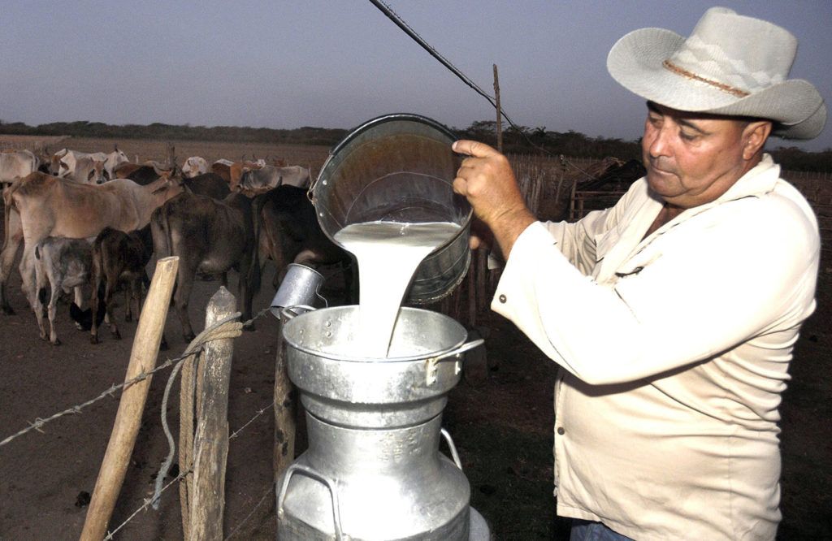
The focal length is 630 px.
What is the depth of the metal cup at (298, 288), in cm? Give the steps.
Opposite edges: (292, 263), (292, 317)
Real span ≈ 22.3 cm
Span in pixels = 317 − 263 = 54 px
Distance from the camera = focal length × real span / span in pixels = 630 × 22.3 / 54 = 260.2 cm
